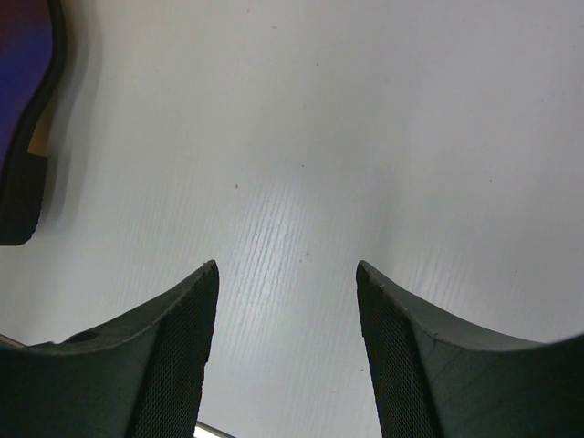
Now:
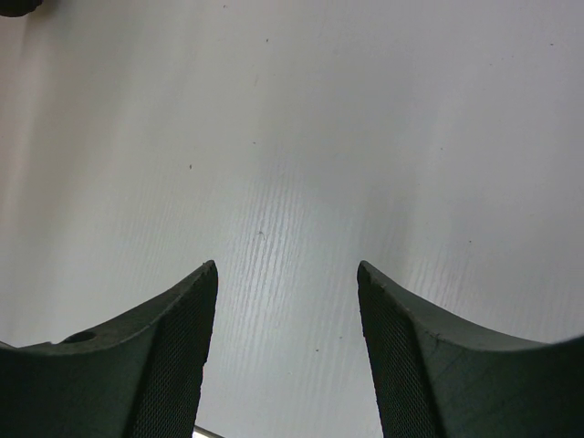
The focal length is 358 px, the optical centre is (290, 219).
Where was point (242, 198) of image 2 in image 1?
[291, 219]
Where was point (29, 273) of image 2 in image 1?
[68, 283]
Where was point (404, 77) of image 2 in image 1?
[458, 108]
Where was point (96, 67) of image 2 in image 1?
[140, 79]
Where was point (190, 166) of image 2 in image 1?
[237, 185]
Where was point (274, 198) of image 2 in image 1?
[323, 220]
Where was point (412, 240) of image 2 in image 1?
[461, 268]
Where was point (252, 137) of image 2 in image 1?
[302, 159]
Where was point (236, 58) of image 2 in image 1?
[287, 80]
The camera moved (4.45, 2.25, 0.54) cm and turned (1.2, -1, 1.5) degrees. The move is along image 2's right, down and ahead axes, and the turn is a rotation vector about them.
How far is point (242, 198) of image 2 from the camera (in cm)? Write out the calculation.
Same point in image 1: (291, 219)
Lens distortion: small
Corrected for the turn = (291, 219) rotated by (-1.2, 1, -1.5) degrees = (297, 226)
Disparity in x = 297 - 242 = 55 px
Pixels from centre = 297 - 290 = 7 px
Depth = (focal length * move right - pixels from centre * move ahead) / disparity = (358 * 4.45 - 7 * 0.54) / 55 = (1593.1 - 3.78) / 55 = 1589.32 / 55 = 28.9 cm
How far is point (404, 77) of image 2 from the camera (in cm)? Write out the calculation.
Same point in image 1: (458, 108)
Lens distortion: small
Corrected for the turn = (458, 108) rotated by (-1.2, 1, -1.5) degrees = (462, 111)
Disparity in x = 462 - 404 = 58 px
Pixels from centre = 462 - 290 = 172 px
Depth = (focal length * move right - pixels from centre * move ahead) / disparity = (358 * 4.45 - 172 * 0.54) / 58 = (1593.1 - 92.88) / 58 = 1500.22 / 58 = 25.9 cm
